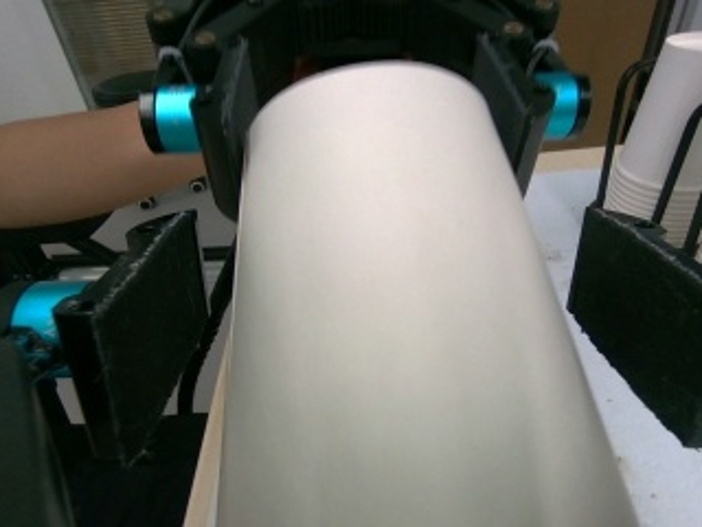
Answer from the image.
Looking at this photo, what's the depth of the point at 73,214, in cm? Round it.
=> 35
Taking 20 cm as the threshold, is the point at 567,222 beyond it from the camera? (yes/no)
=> yes
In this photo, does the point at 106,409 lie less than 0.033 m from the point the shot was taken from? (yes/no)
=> no
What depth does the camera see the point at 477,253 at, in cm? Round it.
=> 6
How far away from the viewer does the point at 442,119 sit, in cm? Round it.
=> 7
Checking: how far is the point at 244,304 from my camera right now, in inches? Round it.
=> 3
